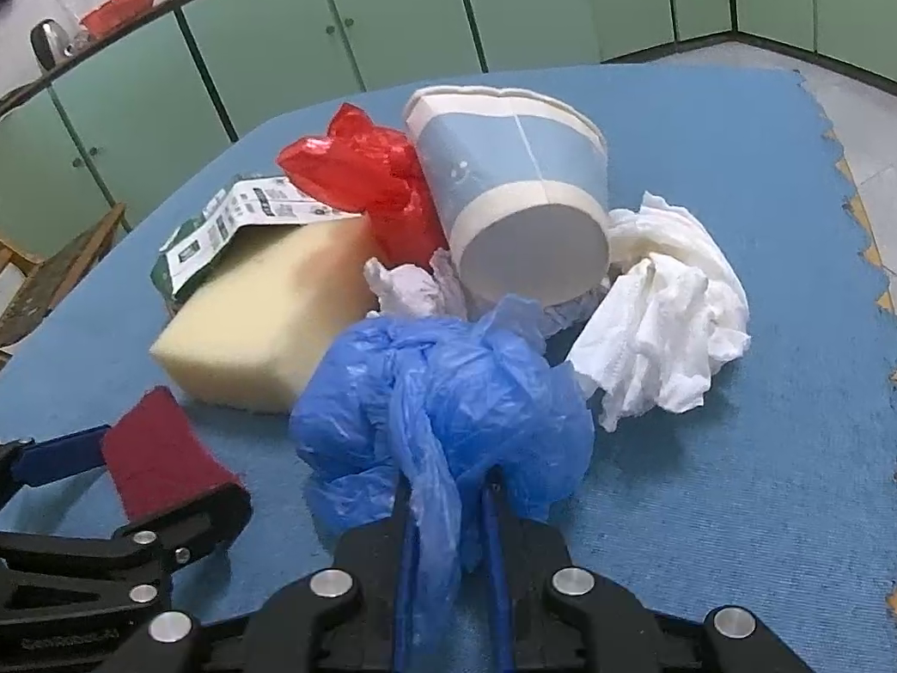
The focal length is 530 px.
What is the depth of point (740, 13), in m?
1.825
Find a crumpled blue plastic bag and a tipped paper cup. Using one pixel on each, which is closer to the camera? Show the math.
Crumpled blue plastic bag: at (449, 405), depth ≈ 11.6 cm
Tipped paper cup: at (518, 190), depth ≈ 14.9 cm
Comparison: 11.6 < 14.9
Closer to the camera: crumpled blue plastic bag
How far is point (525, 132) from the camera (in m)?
0.167
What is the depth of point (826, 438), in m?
0.129
